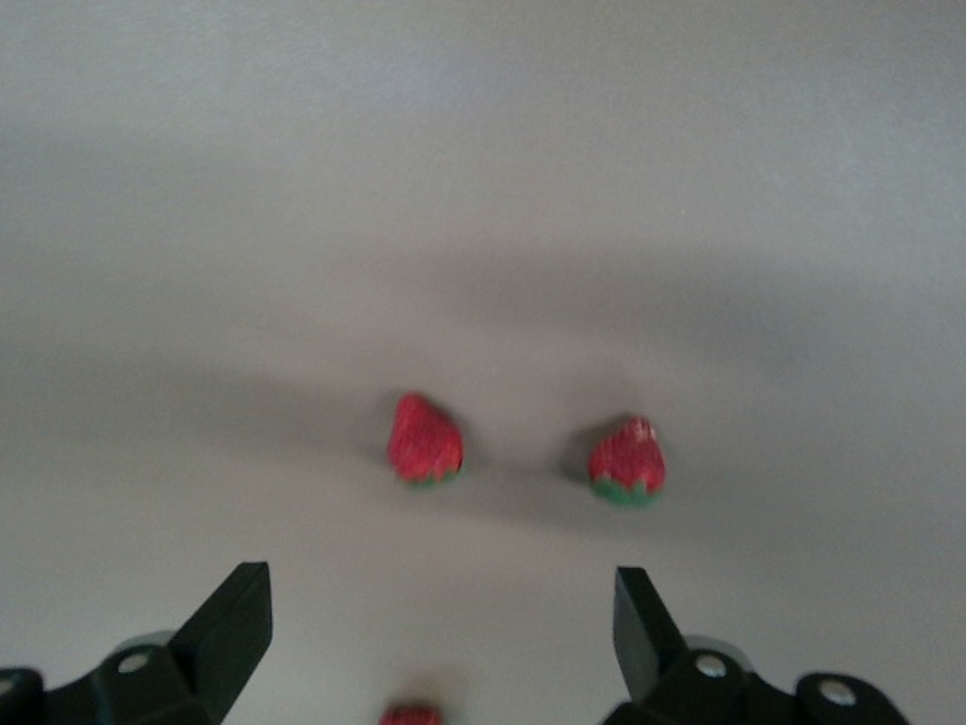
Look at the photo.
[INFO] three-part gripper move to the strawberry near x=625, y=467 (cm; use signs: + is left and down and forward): -6.7, -1.0, +7.1
